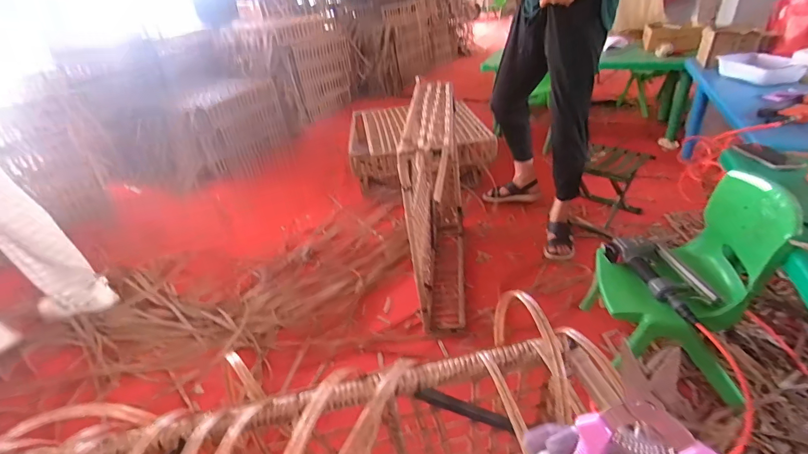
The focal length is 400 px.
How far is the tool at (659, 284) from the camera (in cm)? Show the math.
Opposite edges: (603, 244), (699, 322)
Actual size across the line of sight ≈ 30.6 cm
Size in the image = √((699 − 603)² + (322 − 244)²) = 124 px
Distance from the camera = focal length × actual size ÷ size in the image = 400 × 30.6 ÷ 124 = 98.7 cm
